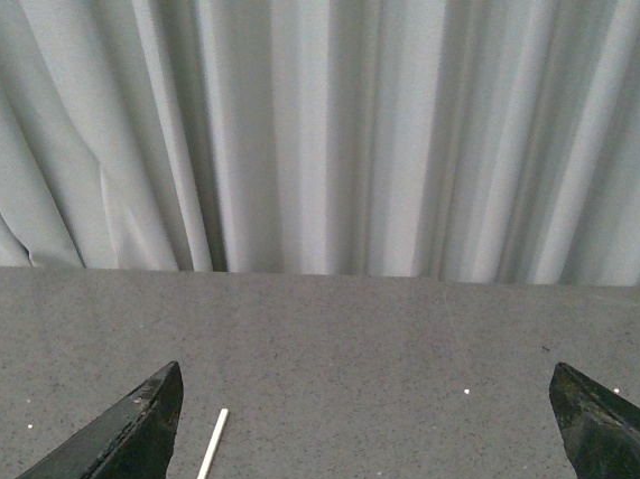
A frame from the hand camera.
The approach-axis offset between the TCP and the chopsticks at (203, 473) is 172 mm.
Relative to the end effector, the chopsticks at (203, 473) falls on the left.
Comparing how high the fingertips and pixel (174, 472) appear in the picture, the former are higher.
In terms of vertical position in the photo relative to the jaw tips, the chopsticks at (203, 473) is further down.
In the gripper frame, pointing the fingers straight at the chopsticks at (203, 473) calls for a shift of 111 mm to the left and 276 mm down.
